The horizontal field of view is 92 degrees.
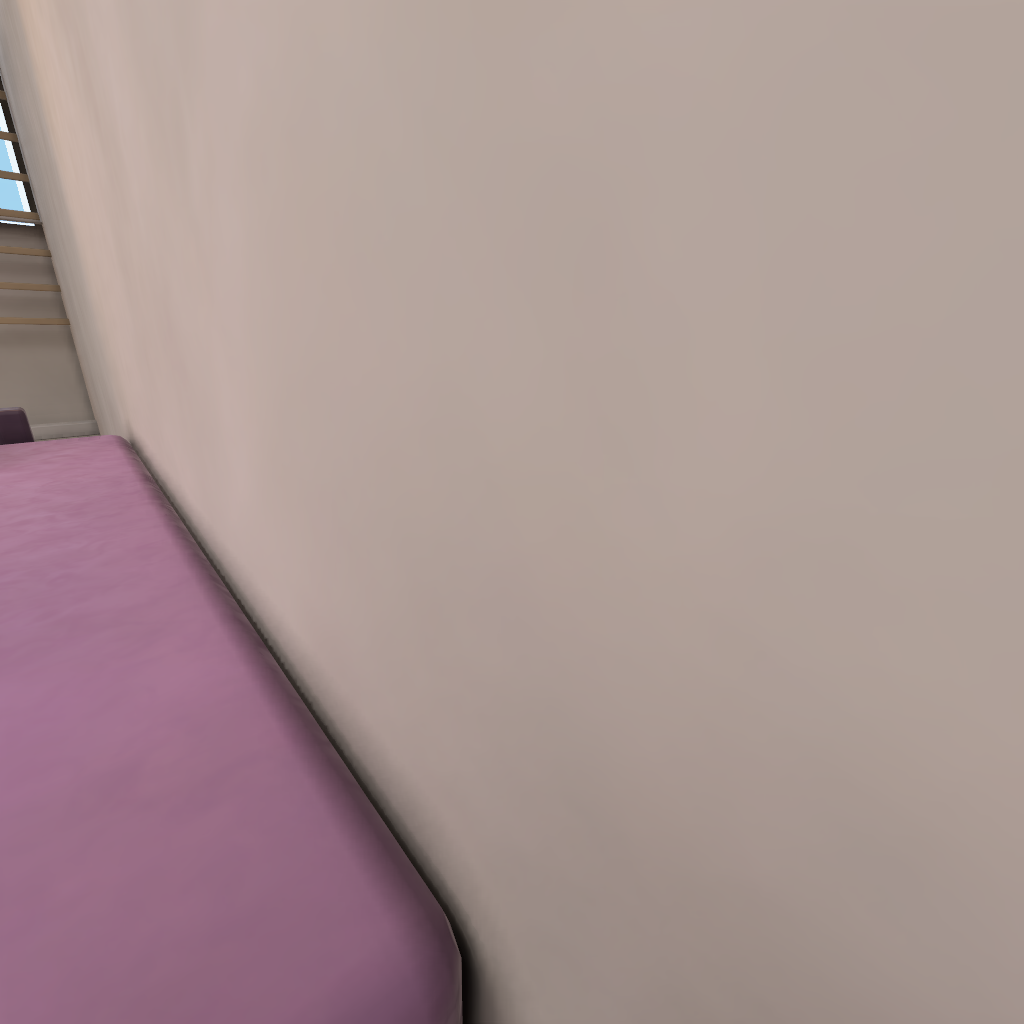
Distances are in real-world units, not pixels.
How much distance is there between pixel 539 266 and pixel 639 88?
0.03m

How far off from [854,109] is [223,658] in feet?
1.41

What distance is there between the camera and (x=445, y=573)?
0.17 m

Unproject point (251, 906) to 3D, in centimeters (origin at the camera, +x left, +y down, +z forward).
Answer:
(11.3, 17.0, 21.3)

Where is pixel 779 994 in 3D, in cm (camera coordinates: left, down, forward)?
(-5.5, 9.9, 10.1)

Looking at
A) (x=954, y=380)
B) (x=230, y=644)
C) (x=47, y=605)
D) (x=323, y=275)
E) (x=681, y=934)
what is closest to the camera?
(x=954, y=380)

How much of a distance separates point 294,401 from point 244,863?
0.22 m

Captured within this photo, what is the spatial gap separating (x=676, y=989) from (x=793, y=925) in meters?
0.05

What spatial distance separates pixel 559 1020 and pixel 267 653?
0.31m

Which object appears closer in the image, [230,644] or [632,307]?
[632,307]

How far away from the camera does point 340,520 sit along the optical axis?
8.99 inches

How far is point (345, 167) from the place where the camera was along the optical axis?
158 mm

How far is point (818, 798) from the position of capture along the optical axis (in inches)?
3.38

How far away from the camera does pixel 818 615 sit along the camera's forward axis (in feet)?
0.26

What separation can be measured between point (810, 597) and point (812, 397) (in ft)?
0.10

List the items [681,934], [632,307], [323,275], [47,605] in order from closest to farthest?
[632,307], [681,934], [323,275], [47,605]

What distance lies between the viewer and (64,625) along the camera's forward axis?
1.313ft

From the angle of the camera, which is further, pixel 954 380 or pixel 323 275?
pixel 323 275

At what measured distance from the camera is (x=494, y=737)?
16.5 cm

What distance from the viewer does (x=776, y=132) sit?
0.227 feet

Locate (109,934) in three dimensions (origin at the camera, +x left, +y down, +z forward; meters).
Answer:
(0.165, 0.173, 0.202)

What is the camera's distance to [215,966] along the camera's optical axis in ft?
0.63

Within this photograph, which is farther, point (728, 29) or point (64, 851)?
point (64, 851)
